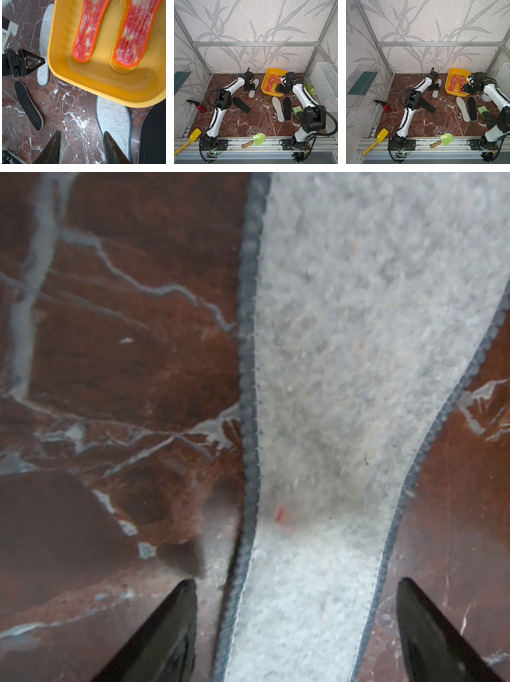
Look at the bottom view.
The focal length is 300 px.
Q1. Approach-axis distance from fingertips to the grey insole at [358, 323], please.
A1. 1.1in

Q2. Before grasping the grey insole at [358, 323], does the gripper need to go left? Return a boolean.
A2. false

